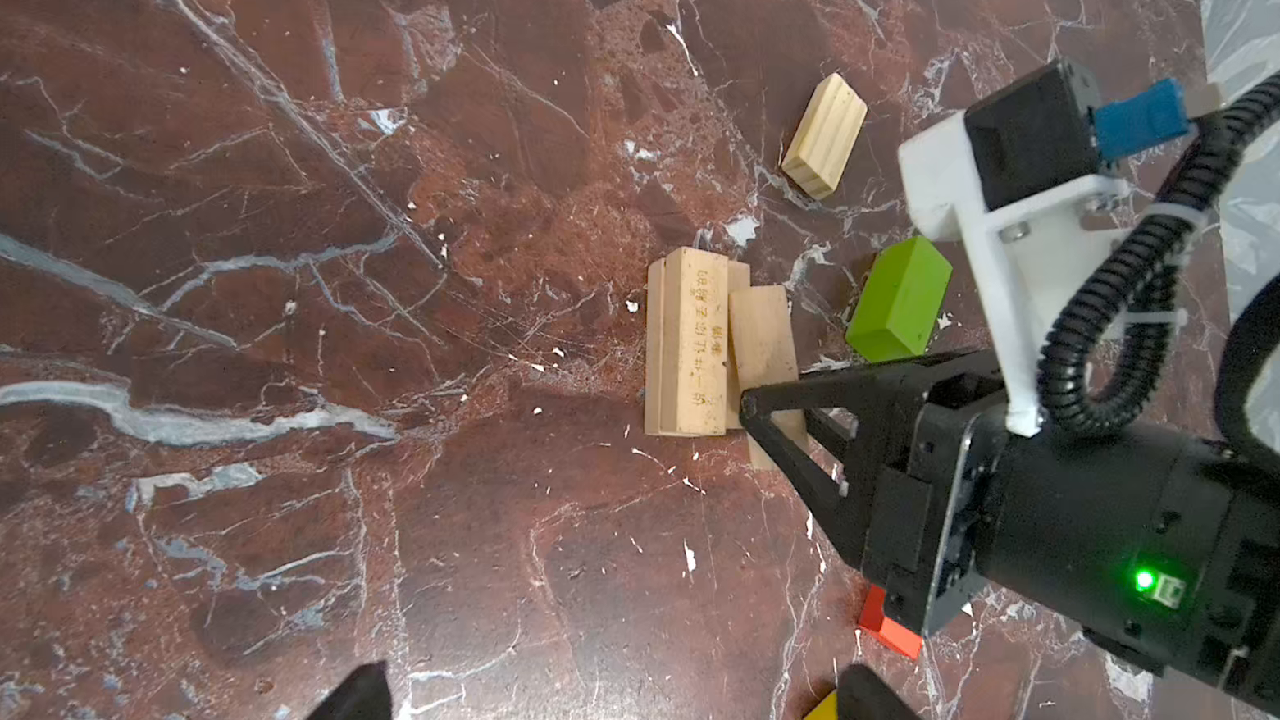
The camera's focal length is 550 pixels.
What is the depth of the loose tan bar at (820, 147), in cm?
31.1
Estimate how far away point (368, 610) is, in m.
0.203
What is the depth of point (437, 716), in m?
0.209
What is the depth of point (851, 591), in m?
0.298
